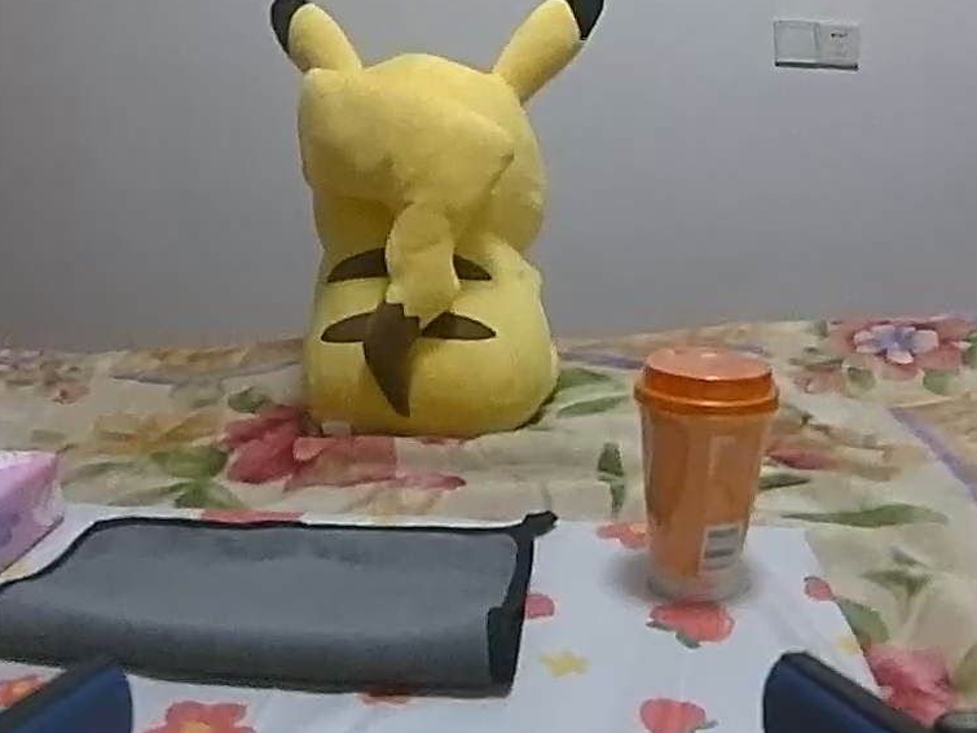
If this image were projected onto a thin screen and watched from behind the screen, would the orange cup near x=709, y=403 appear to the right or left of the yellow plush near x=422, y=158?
left
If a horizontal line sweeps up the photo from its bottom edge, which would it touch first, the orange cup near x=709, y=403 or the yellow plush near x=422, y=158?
the orange cup
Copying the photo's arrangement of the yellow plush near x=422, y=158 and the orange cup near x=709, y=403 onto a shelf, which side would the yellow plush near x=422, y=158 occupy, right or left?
left
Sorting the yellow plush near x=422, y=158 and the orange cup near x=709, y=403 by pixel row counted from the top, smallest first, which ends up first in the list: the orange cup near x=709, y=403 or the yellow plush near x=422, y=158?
the yellow plush
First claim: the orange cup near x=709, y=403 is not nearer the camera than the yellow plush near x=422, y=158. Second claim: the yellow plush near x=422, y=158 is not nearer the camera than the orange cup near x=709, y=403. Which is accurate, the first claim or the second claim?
the second claim
